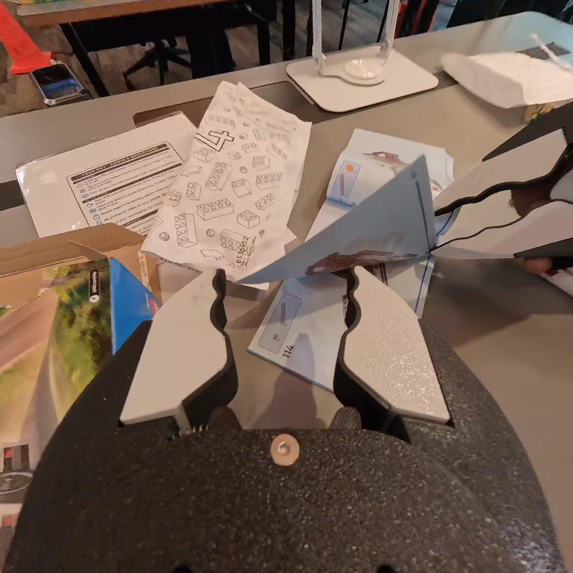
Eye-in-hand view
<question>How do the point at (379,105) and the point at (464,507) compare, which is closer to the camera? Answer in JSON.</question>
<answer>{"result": "point at (464,507)"}</answer>
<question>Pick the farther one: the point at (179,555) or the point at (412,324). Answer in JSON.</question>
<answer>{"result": "point at (412,324)"}</answer>
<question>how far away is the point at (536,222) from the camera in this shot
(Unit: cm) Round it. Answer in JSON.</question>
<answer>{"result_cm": 16}</answer>
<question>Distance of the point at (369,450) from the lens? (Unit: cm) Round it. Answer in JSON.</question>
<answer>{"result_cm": 5}</answer>
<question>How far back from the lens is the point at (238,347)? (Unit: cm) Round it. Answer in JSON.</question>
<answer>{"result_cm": 20}</answer>
